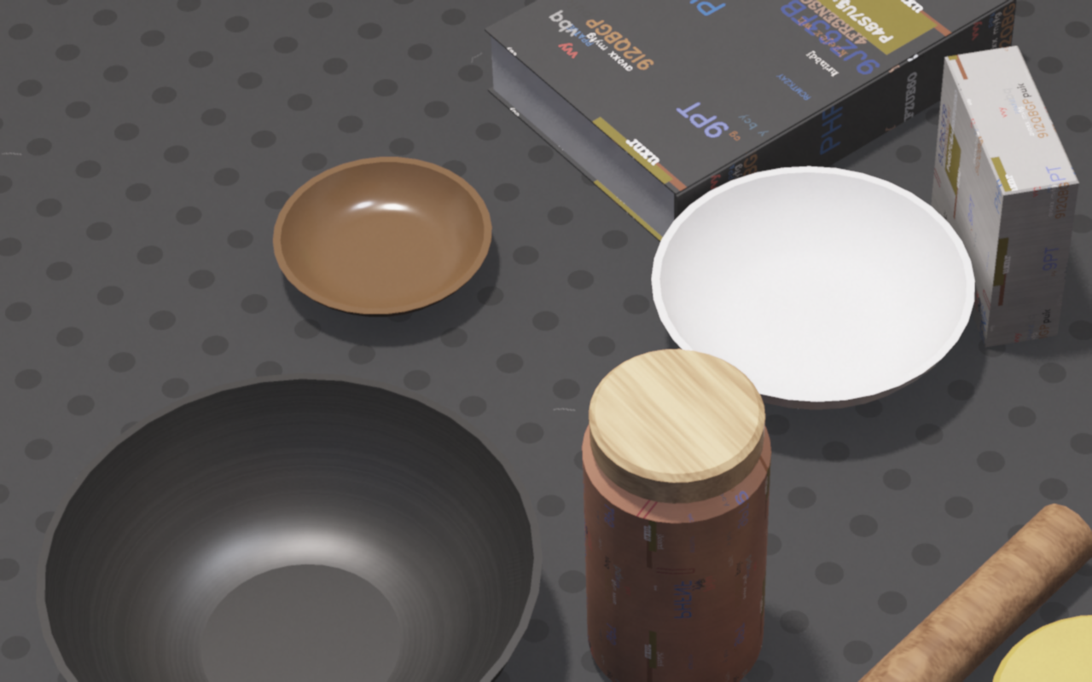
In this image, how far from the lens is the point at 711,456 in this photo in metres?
1.017

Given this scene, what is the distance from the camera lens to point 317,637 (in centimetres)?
112.6

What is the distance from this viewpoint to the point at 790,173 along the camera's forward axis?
1.240 metres

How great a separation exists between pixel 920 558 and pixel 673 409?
0.531 feet

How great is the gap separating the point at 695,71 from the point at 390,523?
0.815ft

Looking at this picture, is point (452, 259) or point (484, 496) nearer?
point (484, 496)

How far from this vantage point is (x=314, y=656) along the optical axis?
3.674ft

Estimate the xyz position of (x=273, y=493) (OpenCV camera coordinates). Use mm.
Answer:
(-101, 57, 1157)

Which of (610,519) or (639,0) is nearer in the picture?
(610,519)

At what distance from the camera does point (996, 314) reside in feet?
3.946

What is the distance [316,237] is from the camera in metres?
1.259

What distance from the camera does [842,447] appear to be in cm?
118.5

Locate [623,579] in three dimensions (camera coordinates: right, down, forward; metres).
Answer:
(0.026, 0.081, 1.056)

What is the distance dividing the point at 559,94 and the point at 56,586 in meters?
0.312

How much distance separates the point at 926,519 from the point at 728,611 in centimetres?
12.4

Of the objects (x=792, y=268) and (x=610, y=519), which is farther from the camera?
(x=792, y=268)

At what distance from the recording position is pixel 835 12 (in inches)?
51.07
